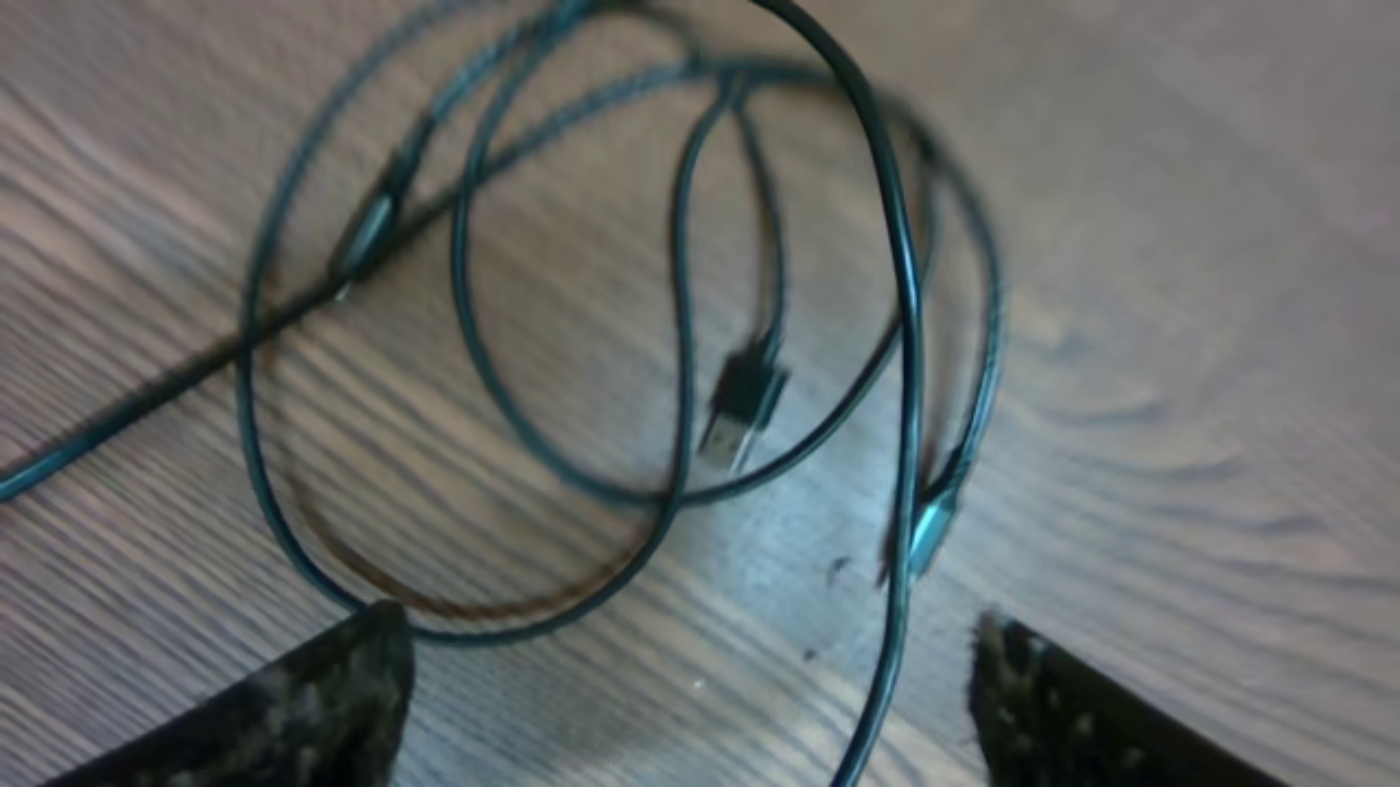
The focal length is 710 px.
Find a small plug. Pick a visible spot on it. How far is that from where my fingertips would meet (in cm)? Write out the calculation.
Where the fingertips would meet: pixel (694, 646), depth ≈ 9.5 cm
Small plug: pixel (755, 379), depth ≈ 19.2 cm
Ahead = object depth − fingertip depth = 19.2 − 9.5 = 9.7 cm
Right of the fingertips ≈ 1.5 cm
Down from the fingertips ≈ -3.8 cm
Total distance = √(ahead² + right² + down²) = √(9.7² + 1.5² + (-3.8)²) = 10.5 cm
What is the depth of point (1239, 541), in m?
0.213
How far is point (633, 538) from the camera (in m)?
0.188
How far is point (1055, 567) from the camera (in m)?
0.205
